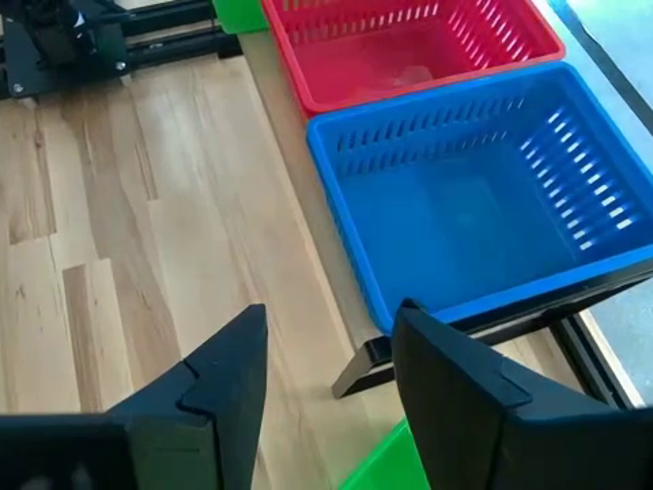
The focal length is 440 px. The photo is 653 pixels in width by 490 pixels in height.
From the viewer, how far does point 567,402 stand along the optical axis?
64 millimetres

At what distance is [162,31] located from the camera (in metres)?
0.519

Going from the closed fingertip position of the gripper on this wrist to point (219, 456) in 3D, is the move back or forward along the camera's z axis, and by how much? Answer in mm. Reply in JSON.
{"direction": "back", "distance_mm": 50}

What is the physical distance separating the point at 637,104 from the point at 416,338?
6.967ft

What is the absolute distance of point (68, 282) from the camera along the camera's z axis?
38.9 cm

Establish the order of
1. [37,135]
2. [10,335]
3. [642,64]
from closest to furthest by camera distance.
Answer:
[10,335]
[37,135]
[642,64]

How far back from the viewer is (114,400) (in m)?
0.353

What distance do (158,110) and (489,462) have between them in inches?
19.47

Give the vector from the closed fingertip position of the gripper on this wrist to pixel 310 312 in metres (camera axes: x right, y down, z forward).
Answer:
(-0.017, 0.042, 0.292)

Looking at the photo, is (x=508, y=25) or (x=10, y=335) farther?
(x=508, y=25)

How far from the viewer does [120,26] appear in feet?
1.623

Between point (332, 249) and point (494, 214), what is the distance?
161 mm

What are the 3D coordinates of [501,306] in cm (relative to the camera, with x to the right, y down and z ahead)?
(9.6, 3.4, 25.1)

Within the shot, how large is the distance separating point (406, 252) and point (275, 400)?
17.0 cm

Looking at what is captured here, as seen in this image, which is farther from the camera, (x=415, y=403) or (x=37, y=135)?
(x=37, y=135)

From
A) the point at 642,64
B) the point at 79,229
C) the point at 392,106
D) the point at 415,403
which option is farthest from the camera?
the point at 642,64

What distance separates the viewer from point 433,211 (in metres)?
0.416

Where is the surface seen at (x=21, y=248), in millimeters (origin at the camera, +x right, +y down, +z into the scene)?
(-291, 3, 397)

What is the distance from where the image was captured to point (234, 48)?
518 mm

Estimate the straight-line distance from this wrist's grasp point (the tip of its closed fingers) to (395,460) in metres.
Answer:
0.296

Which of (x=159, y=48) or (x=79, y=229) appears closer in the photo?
(x=79, y=229)

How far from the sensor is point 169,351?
0.374 meters

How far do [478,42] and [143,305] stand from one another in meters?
0.426

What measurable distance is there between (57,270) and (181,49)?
0.284 metres

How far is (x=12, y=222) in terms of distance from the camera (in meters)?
0.406

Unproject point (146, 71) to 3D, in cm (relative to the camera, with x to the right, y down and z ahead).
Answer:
(-21.0, -20.2, 49.8)

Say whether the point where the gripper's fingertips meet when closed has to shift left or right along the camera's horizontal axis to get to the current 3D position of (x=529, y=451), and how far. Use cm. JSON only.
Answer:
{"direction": "right", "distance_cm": 2.3}
